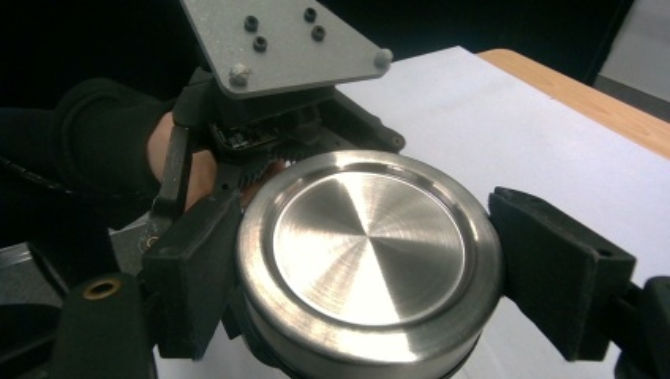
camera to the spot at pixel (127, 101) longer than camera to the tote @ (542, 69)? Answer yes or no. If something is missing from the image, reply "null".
null

Along the viewing direction, how far away is the round brushed-steel lid @ (367, 237)? Tell me briefly. If something is missing from the image, reply "null".
Maybe 86mm.

